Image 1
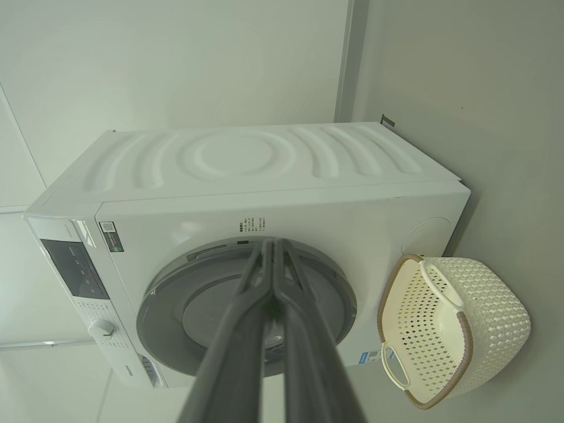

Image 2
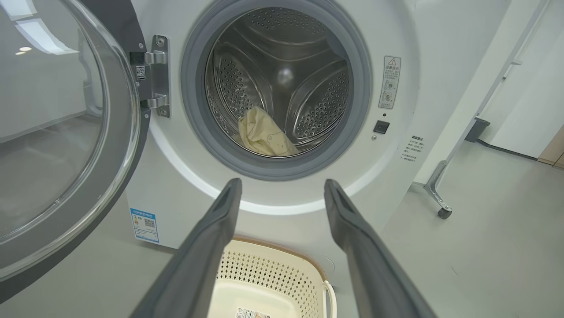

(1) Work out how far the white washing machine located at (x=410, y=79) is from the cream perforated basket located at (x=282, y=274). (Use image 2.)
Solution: 49.9 centimetres
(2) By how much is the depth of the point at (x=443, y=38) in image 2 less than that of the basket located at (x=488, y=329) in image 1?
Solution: 15.5 centimetres
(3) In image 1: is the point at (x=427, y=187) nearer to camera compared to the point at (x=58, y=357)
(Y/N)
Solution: Y
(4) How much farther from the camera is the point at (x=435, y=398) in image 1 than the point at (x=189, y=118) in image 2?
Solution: 11.0 centimetres
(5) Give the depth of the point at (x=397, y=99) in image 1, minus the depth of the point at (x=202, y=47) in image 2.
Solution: 50.7 centimetres
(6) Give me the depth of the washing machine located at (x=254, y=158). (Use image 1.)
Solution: 64.3 centimetres
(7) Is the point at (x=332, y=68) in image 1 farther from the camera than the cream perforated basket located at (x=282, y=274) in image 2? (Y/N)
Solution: Y
